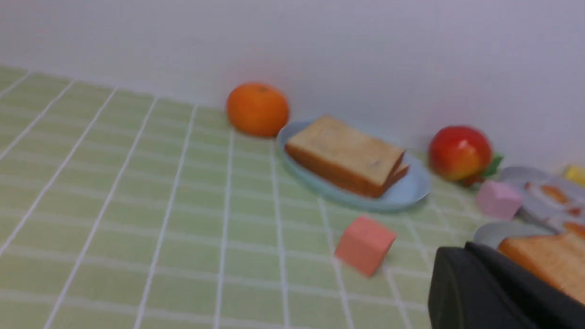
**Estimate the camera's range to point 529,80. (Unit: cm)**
58.5 centimeters

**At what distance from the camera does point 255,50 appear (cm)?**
53.8 centimeters

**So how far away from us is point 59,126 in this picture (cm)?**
42.7 centimeters

